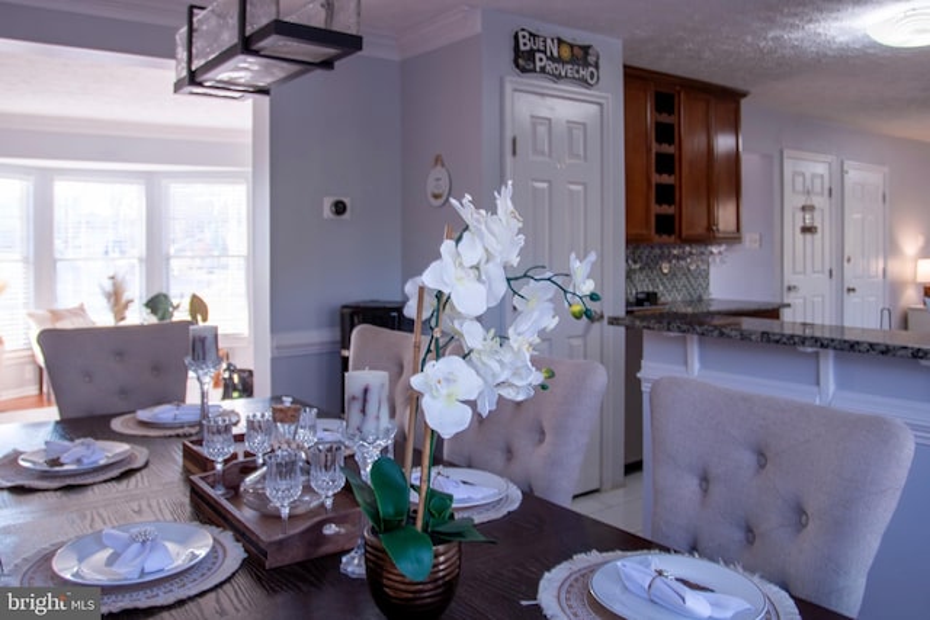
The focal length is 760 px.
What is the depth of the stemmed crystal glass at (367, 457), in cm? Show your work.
Edge pixels: (389, 420), (363, 578)
True size: about 26.0 cm
Apparent size = sqrt((389 - 363)^2 + (578 - 420)^2) = 160 px
Distance from the camera = focal length * true size / apparent size = 760 * 26.0 / 160 = 123.5 cm
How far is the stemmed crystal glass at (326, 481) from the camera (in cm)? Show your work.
Edge pixels: (326, 441), (328, 512)
True size: about 12.0 cm
Apparent size = sqrt((328 - 326)^2 + (512 - 441)^2) = 71 px
Distance from the camera = focal length * true size / apparent size = 760 * 12.0 / 71 = 128.5 cm
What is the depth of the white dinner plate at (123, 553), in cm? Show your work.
Edge pixels: (52, 567), (213, 540)
True size: about 25.7 cm
Apparent size = sqrt((213 - 52)^2 + (567 - 540)^2) = 163 px
Distance from the camera = focal length * true size / apparent size = 760 * 25.7 / 163 = 119.8 cm
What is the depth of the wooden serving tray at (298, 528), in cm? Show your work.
Edge pixels: (191, 506), (362, 529)
True size: about 28.8 cm
Apparent size = sqrt((362 - 191)^2 + (529 - 506)^2) = 173 px
Distance from the camera = focal length * true size / apparent size = 760 * 28.8 / 173 = 126.5 cm
